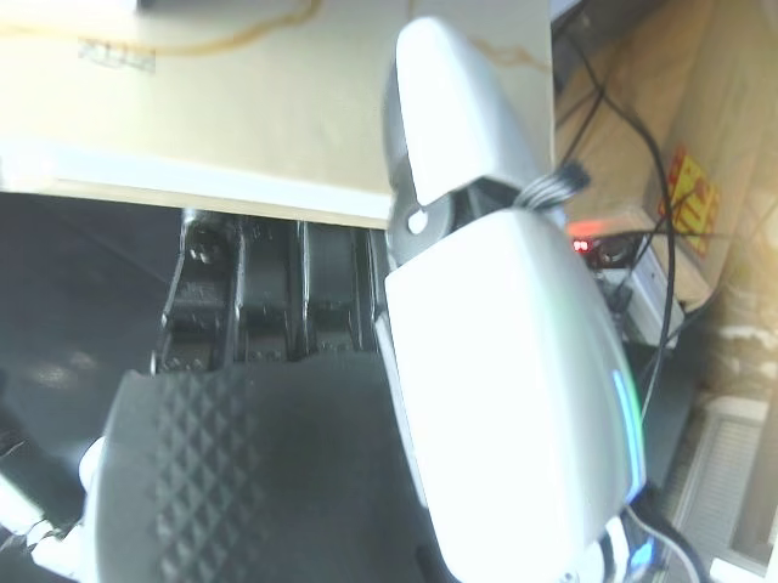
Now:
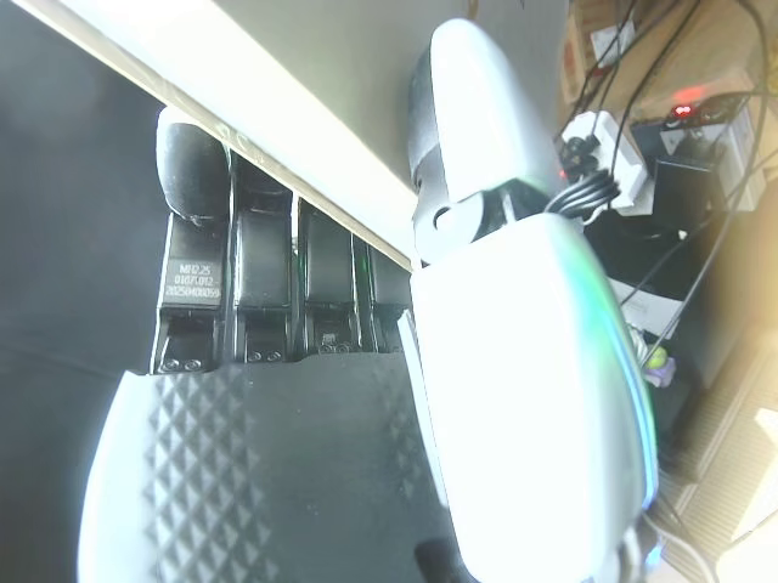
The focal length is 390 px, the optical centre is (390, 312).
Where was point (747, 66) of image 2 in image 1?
[643, 203]
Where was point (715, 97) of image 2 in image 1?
[613, 236]
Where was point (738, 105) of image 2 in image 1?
[639, 245]
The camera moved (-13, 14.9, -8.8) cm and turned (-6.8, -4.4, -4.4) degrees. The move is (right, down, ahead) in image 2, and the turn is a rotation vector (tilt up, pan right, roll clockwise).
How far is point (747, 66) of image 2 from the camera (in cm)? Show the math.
Same point in image 1: (643, 203)
Lens distortion: too large to triangulate
Estimated depth ≈ 38.3 cm
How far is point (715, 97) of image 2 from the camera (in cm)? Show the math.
Same point in image 1: (613, 236)
Lens distortion: too large to triangulate
Estimated depth ≈ 41.1 cm
